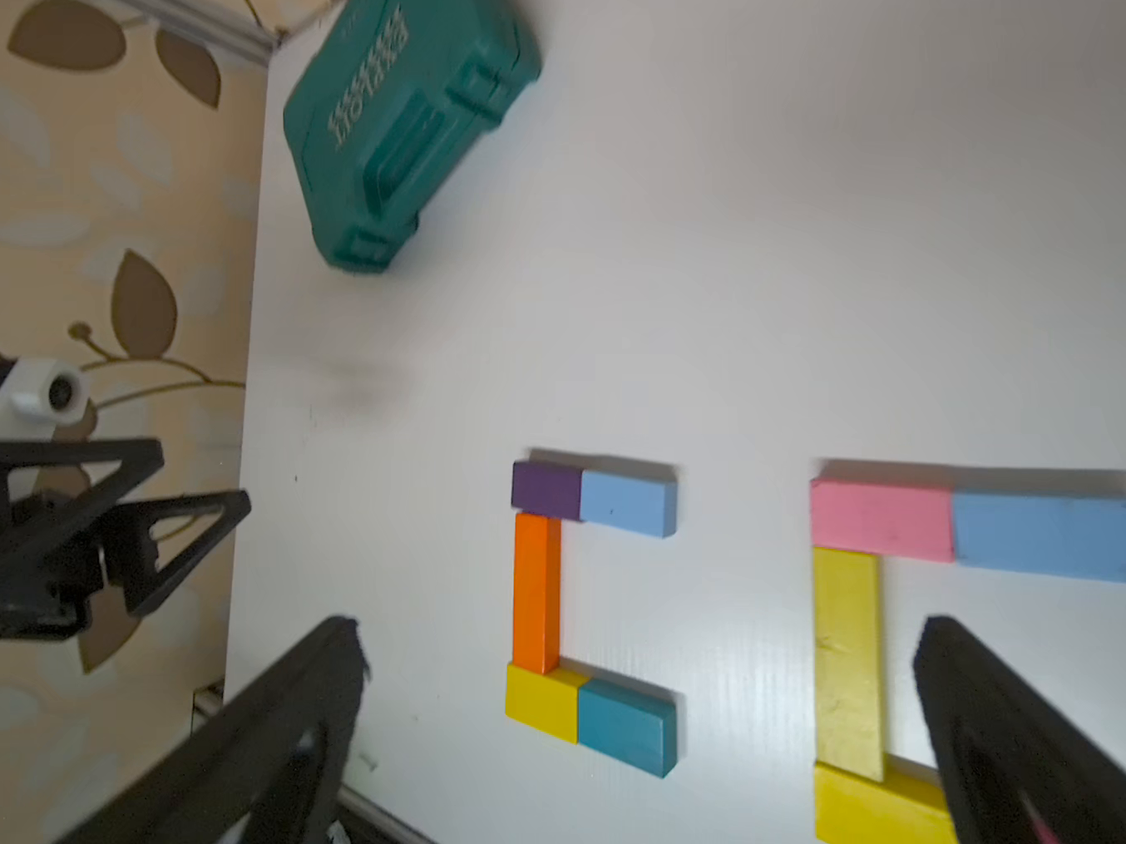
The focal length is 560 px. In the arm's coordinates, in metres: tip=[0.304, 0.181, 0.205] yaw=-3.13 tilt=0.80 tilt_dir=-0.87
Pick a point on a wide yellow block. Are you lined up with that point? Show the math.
Wide yellow block: at (868, 813)
Spot straight below the gripper: (861, 513)
Error right in the image ≈ -0.002 m
Error up in the image ≈ -0.117 m
Image right, in the arm's axes = (cos(yaw), sin(yaw)) = (cos(-3.13), sin(-3.13)) = (-1.000, -0.012)
Image up, in the arm's axes = (-sin(yaw), cos(yaw)) = (0.012, -1.000)
Move = error right × image right + error up × image up = -0.002 × (-1.000, -0.012) + (-0.117) × (0.012, -1.000) = (0.001, 0.117) m
Goal = tip + move = (0.304, 0.181) + (0.001, 0.117) = (0.305, 0.298) m
Length of the move = √(0.001² + 0.117²) = 0.117 m
Lined up (within 0.02 m)? 0.117 ≥ 0.02, so no
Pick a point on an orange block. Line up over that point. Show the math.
Orange block: at (535, 594)
Spot straight below the gripper: (861, 513)
Error right in the image ≈ -0.197 m
Error up in the image ≈ -0.065 m
Image right, in the arm's axes = (cos(yaw), sin(yaw)) = (cos(-3.13), sin(-3.13)) = (-1.000, -0.012)
Image up, in the arm's axes = (-sin(yaw), cos(yaw)) = (0.012, -1.000)
Move = error right × image right + error up × image up = -0.197 × (-1.000, -0.012) + (-0.065) × (0.012, -1.000) = (0.196, 0.067) m
Goal = tip + move = (0.304, 0.181) + (0.196, 0.067) = (0.500, 0.248) m
Length of the move = √(0.196² + 0.067²) = 0.207 m
Lined up before moving (within 0.02 m)? 0.207 ≥ 0.02, so no
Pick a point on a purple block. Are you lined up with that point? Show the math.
Purple block: at (547, 487)
Spot straight below the gripper: (861, 513)
Error right in the image ≈ -0.186 m
Error up in the image ≈ -0.002 m
Image right, in the arm's axes = (cos(yaw), sin(yaw)) = (cos(-3.13), sin(-3.13)) = (-1.000, -0.012)
Image up, in the arm's axes = (-sin(yaw), cos(yaw)) = (0.012, -1.000)
Move = error right × image right + error up × image up = -0.186 × (-1.000, -0.012) + (-0.002) × (0.012, -1.000) = (0.186, 0.004) m
Goal = tip + move = (0.304, 0.181) + (0.186, 0.004) = (0.490, 0.185) m
Length of the move = √(0.186² + 0.004²) = 0.186 m
Lined up (within 0.02 m)? 0.186 ≥ 0.02, so no
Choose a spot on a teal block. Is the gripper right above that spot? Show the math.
Teal block: at (624, 719)
Spot straight below the gripper: (861, 513)
Error right in the image ≈ -0.128 m
Error up in the image ≈ -0.116 m
Image right, in the arm's axes = (cos(yaw), sin(yaw)) = (cos(-3.13), sin(-3.13)) = (-1.000, -0.012)
Image up, in the arm's axes = (-sin(yaw), cos(yaw)) = (0.012, -1.000)
Move = error right × image right + error up × image up = -0.128 × (-1.000, -0.012) + (-0.116) × (0.012, -1.000) = (0.127, 0.118) m
Goal = tip + move = (0.304, 0.181) + (0.127, 0.118) = (0.431, 0.299) m
Length of the move = √(0.127² + 0.118²) = 0.173 m
Lined up (within 0.02 m)? 0.173 ≥ 0.02, so no
